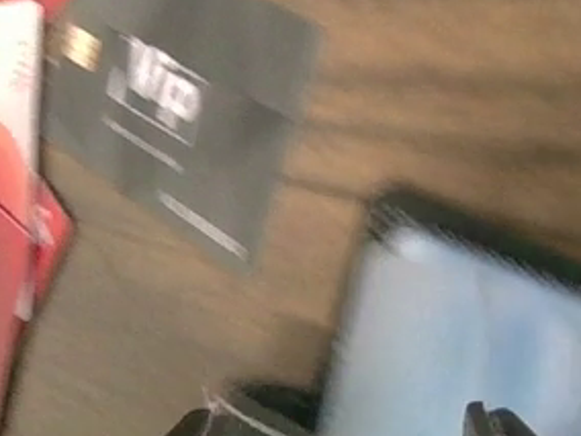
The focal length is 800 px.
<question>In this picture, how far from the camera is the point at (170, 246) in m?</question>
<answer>0.182</answer>
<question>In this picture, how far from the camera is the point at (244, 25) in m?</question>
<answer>0.163</answer>
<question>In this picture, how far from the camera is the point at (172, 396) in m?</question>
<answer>0.183</answer>
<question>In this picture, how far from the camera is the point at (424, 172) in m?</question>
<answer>0.135</answer>
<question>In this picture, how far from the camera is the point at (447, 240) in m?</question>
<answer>0.128</answer>
